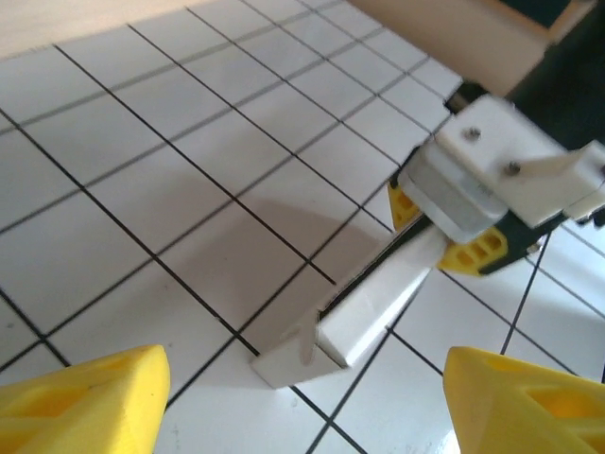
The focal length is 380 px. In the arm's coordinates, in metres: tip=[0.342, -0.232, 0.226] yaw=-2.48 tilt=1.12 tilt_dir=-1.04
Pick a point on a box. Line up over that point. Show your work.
Box: pixel (378, 303)
Spot straight below the gripper: below the picture
Gap right in the picture ≈ 0.061 m
Gap up in the picture ≈ 0.060 m
Picture right, in the arm's axes = (cos(yaw), sin(yaw)) = (cos(-2.48), sin(-2.48)) = (-0.789, -0.614)
Picture up, in the arm's axes = (-sin(yaw), cos(yaw)) = (0.614, -0.789)
Move = gap right × picture right + gap up × picture up = 0.061 × (-0.789, -0.614) + 0.060 × (0.614, -0.789) = (-0.011, -0.085) m
Target = tip + move = (0.342, -0.232) + (-0.011, -0.085) = (0.331, -0.317) m
Length of the move = √((-0.011)² + (-0.085)²) = 0.086 m
Lined up to begin with (within 0.02 m)? 0.086 ≥ 0.02, so no
